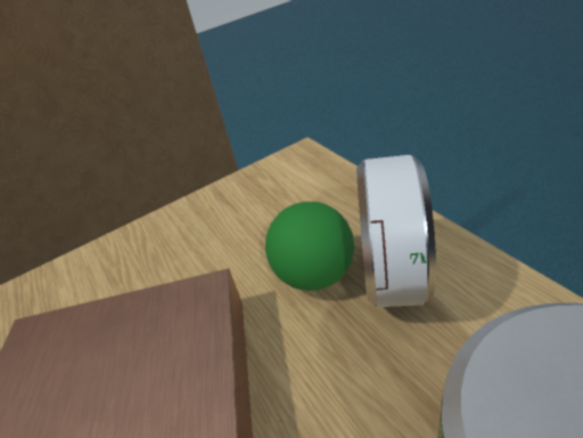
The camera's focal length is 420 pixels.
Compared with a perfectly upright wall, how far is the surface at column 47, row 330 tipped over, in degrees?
90
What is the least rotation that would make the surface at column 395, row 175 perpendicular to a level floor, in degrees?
84
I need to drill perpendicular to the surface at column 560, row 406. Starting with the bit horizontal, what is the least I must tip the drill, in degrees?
90
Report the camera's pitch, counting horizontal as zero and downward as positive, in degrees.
39
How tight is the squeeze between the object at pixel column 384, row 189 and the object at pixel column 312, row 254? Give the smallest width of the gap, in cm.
0.6
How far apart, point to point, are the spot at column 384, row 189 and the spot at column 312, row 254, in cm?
5.8
